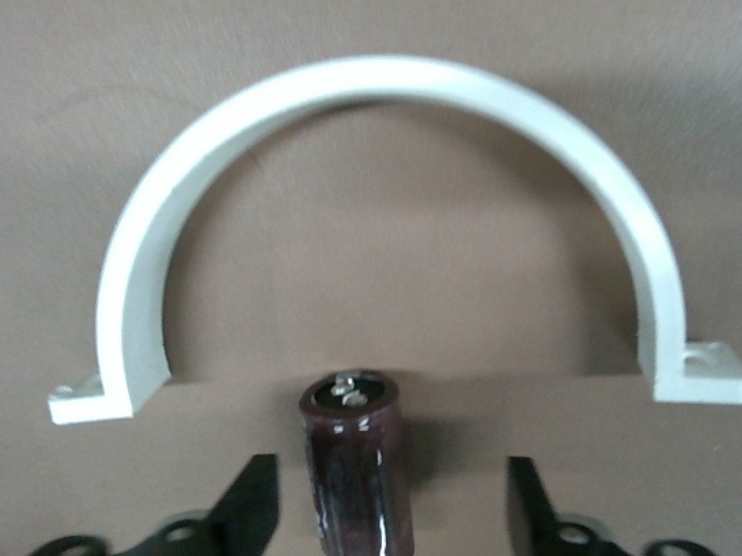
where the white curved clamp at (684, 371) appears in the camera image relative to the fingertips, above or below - above
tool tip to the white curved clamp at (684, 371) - 4 inches
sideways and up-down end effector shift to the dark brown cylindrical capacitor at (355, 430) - left: 0 inches, up: 1 inch
